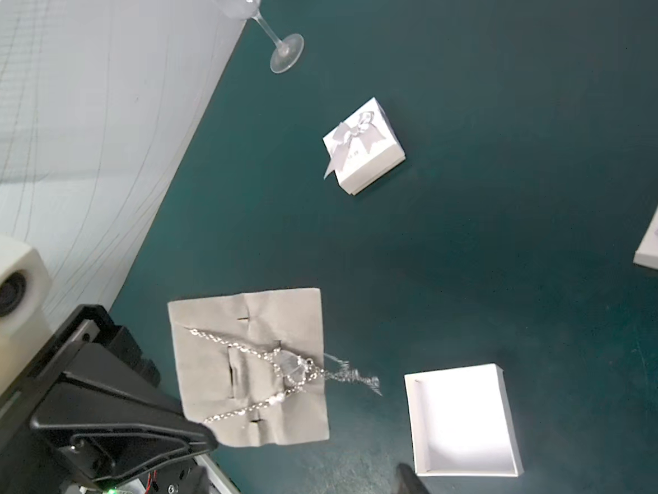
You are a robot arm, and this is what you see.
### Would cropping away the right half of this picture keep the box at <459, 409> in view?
no

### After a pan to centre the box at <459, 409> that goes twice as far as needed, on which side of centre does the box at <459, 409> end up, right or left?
left

